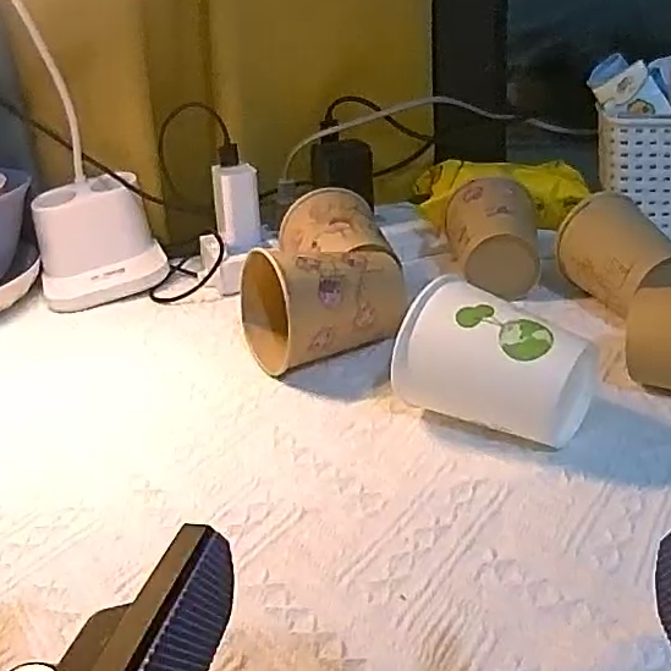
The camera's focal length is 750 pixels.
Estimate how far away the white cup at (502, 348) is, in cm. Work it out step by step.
True size ≈ 5.8 cm
Edge pixels: (469, 420), (522, 308)
Size in pixels = √((522 − 469)² + (420 − 308)²) = 124 px
Distance from the camera = focal length × true size / size in pixels = 750 × 5.8 / 124 = 35.1 cm
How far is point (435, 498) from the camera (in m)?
0.328
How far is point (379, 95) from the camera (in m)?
0.590
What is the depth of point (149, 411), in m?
0.392
